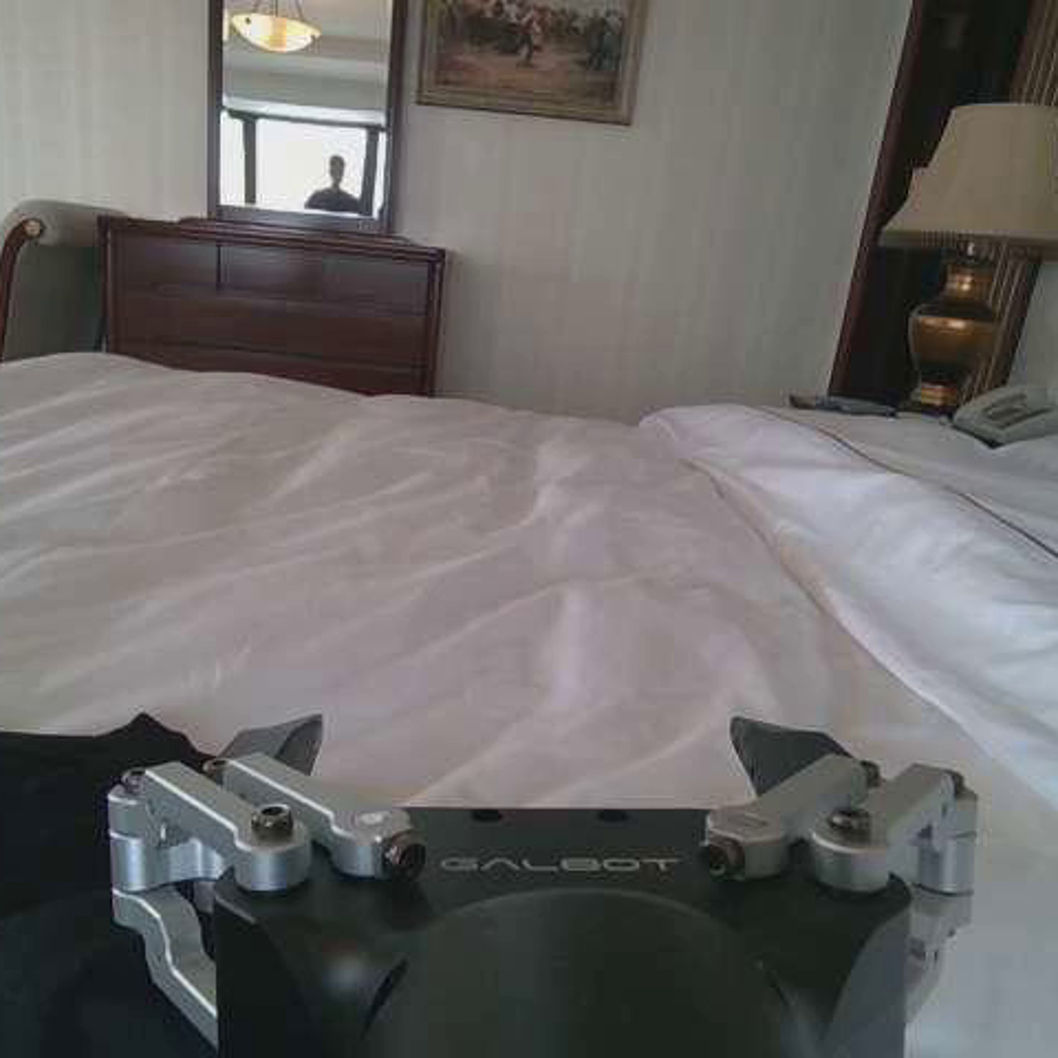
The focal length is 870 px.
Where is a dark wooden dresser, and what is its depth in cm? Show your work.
Location: (206, 296)
Opposite edges: (106, 289), (440, 321)
Span in the image = √((440 - 106)² + (321 - 289)²) = 336 px
Real span ≈ 113.5 cm
Distance = focal length · real span / span in the image = 870 · 113.5 / 336 = 293.9 cm
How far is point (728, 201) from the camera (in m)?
3.262
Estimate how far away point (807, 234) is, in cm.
328.9
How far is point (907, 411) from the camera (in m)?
2.224
